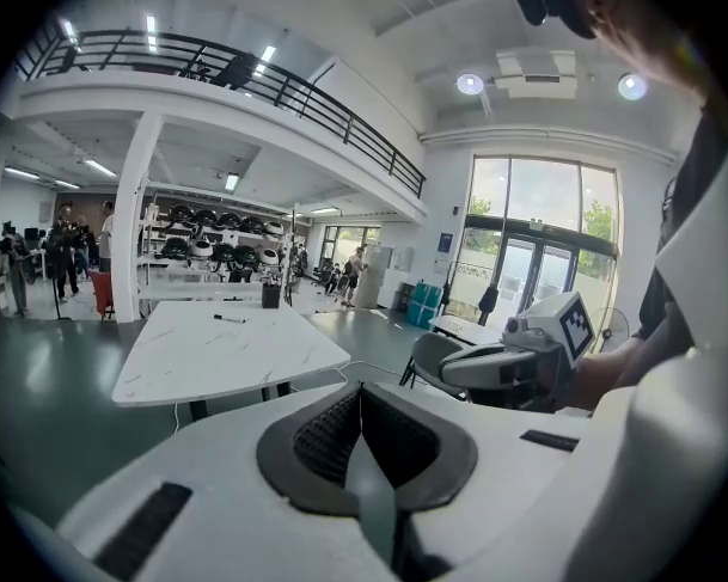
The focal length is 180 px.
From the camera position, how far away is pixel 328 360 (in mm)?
574

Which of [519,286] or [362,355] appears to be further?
[519,286]

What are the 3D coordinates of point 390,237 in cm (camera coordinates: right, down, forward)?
(77.6, -158.5, 517.8)

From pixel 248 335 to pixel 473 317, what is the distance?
4461 mm

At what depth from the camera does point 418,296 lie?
11.955 feet

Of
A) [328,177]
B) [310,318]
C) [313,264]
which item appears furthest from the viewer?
[313,264]

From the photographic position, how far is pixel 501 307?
350.3 centimetres

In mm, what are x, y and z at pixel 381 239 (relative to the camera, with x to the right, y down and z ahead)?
(547, -1563, 5364)

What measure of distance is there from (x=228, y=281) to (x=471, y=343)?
141.33 inches

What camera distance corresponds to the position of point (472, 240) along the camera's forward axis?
3.933m

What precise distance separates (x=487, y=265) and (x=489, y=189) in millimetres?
1905

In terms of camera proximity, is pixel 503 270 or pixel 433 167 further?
pixel 433 167

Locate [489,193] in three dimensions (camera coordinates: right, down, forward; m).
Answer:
(3.046, -2.376, 3.592)

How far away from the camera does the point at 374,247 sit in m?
5.037

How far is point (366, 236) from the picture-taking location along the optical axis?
18.927 ft

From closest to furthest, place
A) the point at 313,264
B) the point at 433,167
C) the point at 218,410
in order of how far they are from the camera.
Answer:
the point at 218,410 < the point at 433,167 < the point at 313,264

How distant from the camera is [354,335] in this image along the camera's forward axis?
8.770ft

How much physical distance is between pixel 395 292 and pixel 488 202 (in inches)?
126.62

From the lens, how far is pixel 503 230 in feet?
11.136

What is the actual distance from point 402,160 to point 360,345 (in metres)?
4.126

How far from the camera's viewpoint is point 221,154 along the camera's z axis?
227.3 centimetres

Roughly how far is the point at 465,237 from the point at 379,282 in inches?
98.22

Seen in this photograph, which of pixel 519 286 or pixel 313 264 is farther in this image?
pixel 313 264
